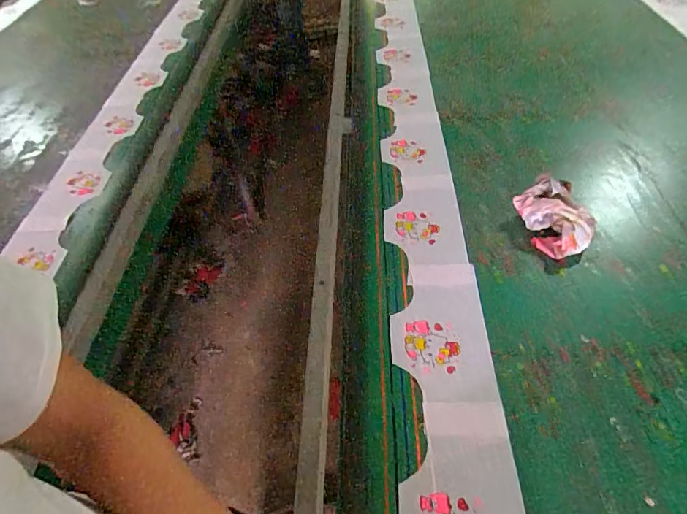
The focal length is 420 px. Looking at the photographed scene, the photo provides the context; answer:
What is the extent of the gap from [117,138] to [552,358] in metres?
1.313

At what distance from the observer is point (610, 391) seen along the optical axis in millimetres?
615

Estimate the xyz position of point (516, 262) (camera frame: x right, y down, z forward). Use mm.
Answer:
(327, 10, 799)

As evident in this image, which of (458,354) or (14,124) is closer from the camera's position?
(458,354)

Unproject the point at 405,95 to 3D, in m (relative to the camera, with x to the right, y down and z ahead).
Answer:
(0.186, -0.481, 1.256)

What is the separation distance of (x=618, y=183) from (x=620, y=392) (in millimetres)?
502

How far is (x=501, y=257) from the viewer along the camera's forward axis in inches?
32.04

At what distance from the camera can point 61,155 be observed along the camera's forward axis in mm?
1277

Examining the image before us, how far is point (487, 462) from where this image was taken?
0.583 m

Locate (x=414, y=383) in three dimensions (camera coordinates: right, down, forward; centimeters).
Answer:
(10.9, 19.5, 64.9)

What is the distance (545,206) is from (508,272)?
0.152m

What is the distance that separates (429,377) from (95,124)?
51.11 inches

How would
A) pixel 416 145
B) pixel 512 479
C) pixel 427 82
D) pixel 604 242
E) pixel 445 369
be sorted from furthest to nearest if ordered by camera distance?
pixel 427 82
pixel 416 145
pixel 604 242
pixel 445 369
pixel 512 479

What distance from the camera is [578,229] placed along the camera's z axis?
0.773m

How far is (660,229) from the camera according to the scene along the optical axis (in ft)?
2.791

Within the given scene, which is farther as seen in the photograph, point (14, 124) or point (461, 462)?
point (14, 124)

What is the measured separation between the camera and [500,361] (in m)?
0.697

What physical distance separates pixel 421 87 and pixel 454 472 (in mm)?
1040

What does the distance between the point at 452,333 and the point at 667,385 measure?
306 millimetres

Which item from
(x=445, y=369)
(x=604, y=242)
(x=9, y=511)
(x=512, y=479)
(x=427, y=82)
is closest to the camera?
(x=9, y=511)

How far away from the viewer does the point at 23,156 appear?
1292 millimetres

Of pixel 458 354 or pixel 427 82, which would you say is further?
pixel 427 82

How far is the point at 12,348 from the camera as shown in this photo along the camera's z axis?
0.930 feet
